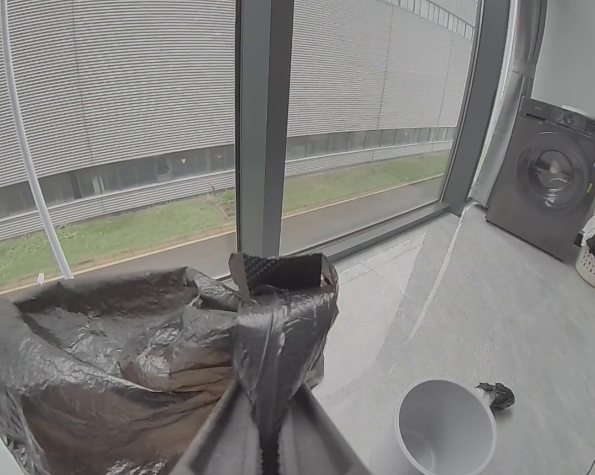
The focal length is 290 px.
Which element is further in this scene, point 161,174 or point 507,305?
point 507,305

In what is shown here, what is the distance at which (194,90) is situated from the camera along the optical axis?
25.44 inches

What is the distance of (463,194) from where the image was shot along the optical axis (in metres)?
1.707

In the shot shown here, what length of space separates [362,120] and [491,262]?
1047mm

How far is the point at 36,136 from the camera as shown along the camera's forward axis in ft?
1.476

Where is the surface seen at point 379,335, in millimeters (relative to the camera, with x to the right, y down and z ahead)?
(287, 339, 950)

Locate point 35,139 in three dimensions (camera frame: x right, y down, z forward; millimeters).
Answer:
(-577, -214, 451)

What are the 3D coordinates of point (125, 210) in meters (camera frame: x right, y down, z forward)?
(-0.468, -0.070, 0.689)

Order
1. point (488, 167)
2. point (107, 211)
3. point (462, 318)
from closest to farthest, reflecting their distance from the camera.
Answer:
point (107, 211) → point (462, 318) → point (488, 167)

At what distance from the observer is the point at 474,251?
147.3 centimetres

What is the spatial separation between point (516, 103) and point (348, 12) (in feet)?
3.770

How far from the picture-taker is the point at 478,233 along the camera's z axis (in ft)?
5.447

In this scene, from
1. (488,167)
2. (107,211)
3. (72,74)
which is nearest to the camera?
(72,74)

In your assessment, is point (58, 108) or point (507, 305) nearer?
point (58, 108)

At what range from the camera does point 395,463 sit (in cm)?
45.8

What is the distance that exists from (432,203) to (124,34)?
1.882m

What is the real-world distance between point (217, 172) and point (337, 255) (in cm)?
68.0

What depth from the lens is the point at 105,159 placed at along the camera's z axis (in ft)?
1.929

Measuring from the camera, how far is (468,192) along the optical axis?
1.671m

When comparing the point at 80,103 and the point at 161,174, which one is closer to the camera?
the point at 80,103

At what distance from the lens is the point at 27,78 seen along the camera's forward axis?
1.238ft

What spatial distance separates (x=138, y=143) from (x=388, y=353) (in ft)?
3.185

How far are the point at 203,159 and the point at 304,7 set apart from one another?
56.9 centimetres
